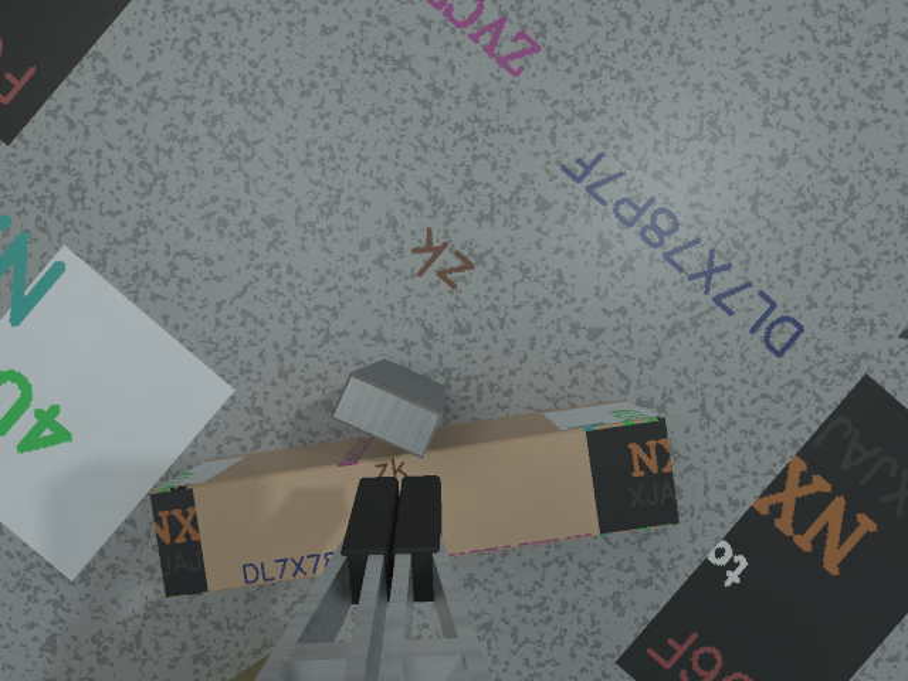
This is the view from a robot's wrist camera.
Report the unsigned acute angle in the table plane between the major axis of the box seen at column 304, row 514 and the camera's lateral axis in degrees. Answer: 8
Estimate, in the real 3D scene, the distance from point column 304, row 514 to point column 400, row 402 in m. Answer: 0.060
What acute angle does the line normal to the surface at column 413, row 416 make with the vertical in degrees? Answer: 0
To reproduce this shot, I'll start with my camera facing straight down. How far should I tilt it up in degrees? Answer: 1
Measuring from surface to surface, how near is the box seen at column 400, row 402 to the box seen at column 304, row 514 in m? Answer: 0.004
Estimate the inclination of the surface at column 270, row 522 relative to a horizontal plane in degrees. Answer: 0
